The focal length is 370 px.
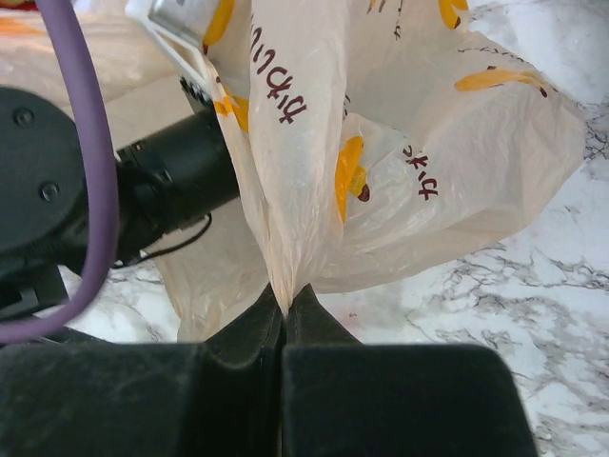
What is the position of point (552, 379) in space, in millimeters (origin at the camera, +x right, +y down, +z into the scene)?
(224, 136, 337)

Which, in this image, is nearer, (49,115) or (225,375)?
(225,375)

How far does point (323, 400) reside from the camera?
0.101ft

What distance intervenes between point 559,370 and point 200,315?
342 mm

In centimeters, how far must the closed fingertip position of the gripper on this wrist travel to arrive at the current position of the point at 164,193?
9.1

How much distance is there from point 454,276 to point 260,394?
1.090ft

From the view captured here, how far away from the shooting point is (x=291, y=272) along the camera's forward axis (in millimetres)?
122

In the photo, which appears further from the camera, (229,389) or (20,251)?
(20,251)

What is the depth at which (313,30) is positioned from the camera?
0.430 ft

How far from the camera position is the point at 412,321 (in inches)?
13.97

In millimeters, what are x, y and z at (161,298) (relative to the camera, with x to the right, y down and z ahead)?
(-153, 71, 391)

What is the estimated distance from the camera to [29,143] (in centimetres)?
12.2

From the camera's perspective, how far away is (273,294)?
0.381ft

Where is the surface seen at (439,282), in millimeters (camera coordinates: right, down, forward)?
(125, 49, 351)

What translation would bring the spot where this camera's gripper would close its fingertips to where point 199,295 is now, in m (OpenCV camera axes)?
(-0.102, 0.045, 0.224)

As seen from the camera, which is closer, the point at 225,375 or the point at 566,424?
the point at 225,375

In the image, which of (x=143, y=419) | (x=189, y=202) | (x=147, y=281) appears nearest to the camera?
(x=143, y=419)

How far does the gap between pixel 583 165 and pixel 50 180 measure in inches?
15.67

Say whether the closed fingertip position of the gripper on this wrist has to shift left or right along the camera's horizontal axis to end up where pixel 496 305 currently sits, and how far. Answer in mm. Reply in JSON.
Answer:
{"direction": "right", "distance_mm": 182}

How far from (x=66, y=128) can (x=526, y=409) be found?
16.06 inches

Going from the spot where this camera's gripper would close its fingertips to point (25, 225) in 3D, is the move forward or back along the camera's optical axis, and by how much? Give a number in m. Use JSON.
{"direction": "back", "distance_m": 0.031}

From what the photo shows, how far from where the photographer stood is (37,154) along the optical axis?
12.2 cm

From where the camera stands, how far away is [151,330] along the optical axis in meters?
0.393

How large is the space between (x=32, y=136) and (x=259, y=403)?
122 mm

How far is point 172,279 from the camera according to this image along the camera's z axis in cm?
38.2

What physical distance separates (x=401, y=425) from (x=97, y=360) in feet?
0.088

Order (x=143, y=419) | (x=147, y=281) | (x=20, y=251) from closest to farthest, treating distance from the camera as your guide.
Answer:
(x=143, y=419)
(x=20, y=251)
(x=147, y=281)
